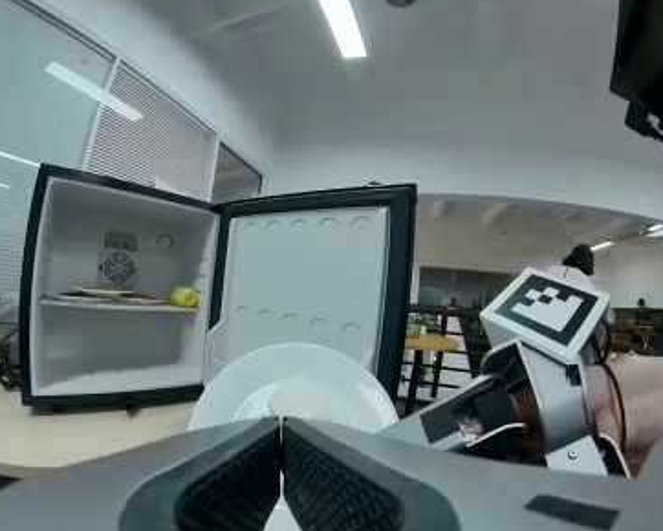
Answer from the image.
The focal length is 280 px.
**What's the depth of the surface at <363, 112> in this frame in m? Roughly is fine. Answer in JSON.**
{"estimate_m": 2.9}

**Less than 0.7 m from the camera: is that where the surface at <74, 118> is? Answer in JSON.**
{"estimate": false}

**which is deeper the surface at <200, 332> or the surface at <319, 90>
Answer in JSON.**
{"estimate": "surface at <319, 90>"}

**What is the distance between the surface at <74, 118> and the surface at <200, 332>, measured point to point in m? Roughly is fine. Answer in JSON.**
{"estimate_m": 1.6}

